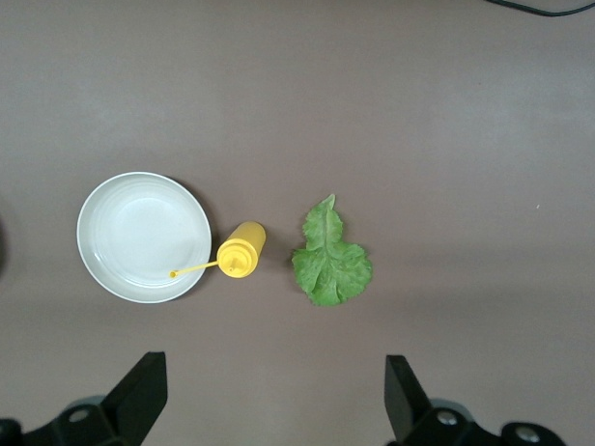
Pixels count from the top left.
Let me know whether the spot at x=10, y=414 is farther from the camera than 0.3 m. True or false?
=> true
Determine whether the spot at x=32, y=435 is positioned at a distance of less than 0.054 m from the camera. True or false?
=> false
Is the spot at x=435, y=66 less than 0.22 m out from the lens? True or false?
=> false
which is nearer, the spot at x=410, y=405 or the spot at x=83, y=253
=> spot at x=410, y=405
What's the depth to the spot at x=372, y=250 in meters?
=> 0.581
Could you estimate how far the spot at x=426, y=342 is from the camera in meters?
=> 0.602
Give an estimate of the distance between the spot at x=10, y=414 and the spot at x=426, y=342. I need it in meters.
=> 0.705
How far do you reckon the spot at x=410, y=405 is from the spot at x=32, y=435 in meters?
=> 0.110
